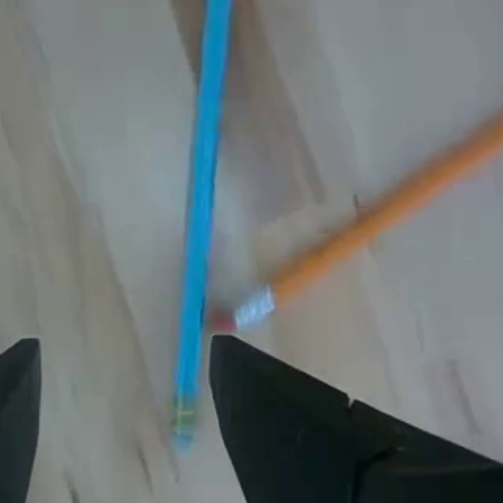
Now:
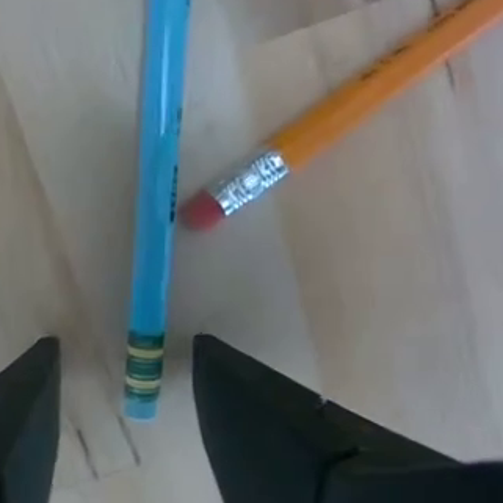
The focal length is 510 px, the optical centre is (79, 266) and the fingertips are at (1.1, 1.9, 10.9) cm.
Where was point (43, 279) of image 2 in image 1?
[126, 364]
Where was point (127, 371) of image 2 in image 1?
[173, 424]
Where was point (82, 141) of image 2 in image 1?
[150, 279]
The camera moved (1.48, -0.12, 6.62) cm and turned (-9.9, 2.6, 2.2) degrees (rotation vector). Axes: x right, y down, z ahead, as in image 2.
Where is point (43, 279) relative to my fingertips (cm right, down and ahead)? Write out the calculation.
Same point in image 1: (126, 364)
Lens distortion: small
With the camera's turn undone = (126, 364) rotated by (9.9, -2.6, -2.2) degrees = (104, 273)
Disparity in x = 104 − 43 = 61 px
Pixels from centre = 104 − 79 = 25 px
Depth = (focal length × move right − pixels from centre × move ahead) / disparity = (510 × 1.48 − 25 × 6.62) / 61 = (754.8 − 165.5) / 61 = 589.3 / 61 = 9.7 cm
Right of the camera = (x − centre x) × depth / focal length = (43 − 79) × 9.7 / 510 = -0.7 cm
Down from the camera = (y − centre y) × depth / focal length = (279 − 266) × 9.7 / 510 = 0.2 cm
Offset = (right, down, depth) − fingertips = (-0.7, 0.2, 9.7) − (1.1, 1.9, 10.9) = (-1.8, -1.7, -1.2) cm
Between the fingers? no
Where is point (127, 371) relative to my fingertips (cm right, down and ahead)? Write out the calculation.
Same point in image 1: (173, 424)
Lens distortion: small
With the camera's turn undone = (173, 424) rotated by (9.9, -2.6, -2.2) degrees = (150, 328)
Disparity in y = 328 − 371 = -43 px
Pixels from centre = 328 − 266 = 62 px
Depth = (focal length × move down − pixels from centre × move ahead) / disparity = (510 × (-0.12) − 62 × 6.62) / (-43) = (-61.2 − 410.44) / (-43) = -471.64 / (-43) = 11.0 cm
Right of the camera = (x − centre x) × depth / focal length = (127 − 79) × 11.0 / 510 = 1.0 cm
Down from the camera = (y − centre y) × depth / focal length = (371 − 266) × 11.0 / 510 = 2.3 cm
Offset = (right, down, depth) − fingertips = (1.0, 2.3, 11.0) − (1.1, 1.9, 10.9) = (-0.1, 0.4, 0.1) cm
Between the fingers? yes
